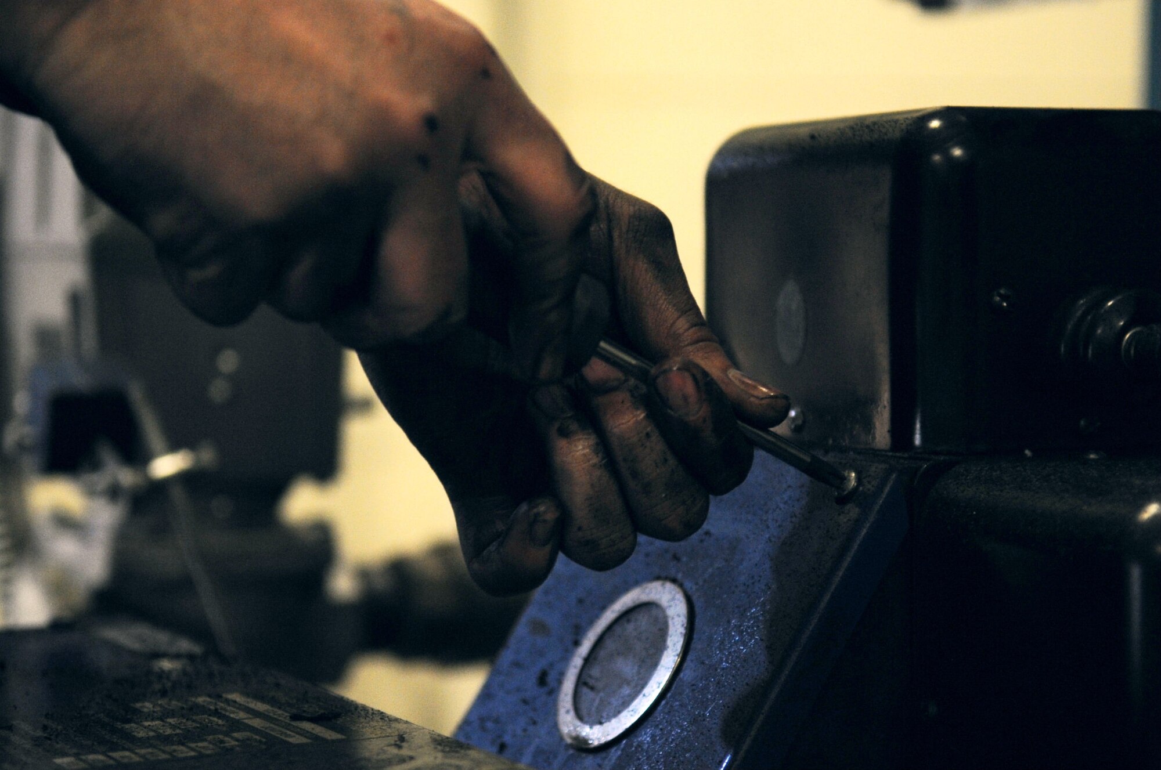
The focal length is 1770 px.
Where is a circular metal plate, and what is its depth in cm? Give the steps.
Position in the image: (640, 681)
Endpoints: (571, 745), (675, 584)
Apparent size = √((675 − 571)² + (745 − 584)²) = 192 px
Real size ≈ 5.6 cm
Distance = focal length × real size ÷ apparent size = 1770 × 5.6 ÷ 192 = 51.6 cm
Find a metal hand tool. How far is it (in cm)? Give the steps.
Position in the image: (750, 432)
Endpoints: (597, 346), (854, 490)
Apparent size = √((854 − 597)² + (490 − 346)²) = 295 px
Real size ≈ 8.2 cm
Distance = focal length × real size ÷ apparent size = 1770 × 8.2 ÷ 295 = 49.2 cm
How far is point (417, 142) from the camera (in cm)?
42.3
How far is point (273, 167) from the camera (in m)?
0.41
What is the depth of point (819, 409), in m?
0.53
